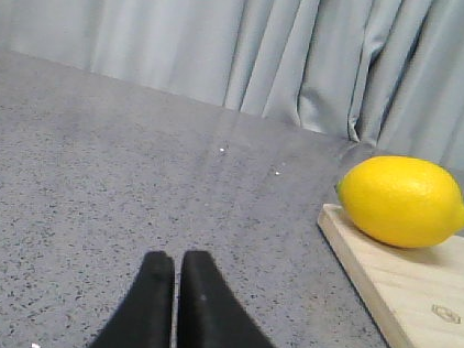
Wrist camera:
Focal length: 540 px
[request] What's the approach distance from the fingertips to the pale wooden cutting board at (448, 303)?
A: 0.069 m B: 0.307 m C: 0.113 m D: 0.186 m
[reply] D
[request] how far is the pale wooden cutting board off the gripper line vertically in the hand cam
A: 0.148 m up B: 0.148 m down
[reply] B
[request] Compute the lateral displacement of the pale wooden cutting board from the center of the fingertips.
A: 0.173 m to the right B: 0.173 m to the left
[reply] A
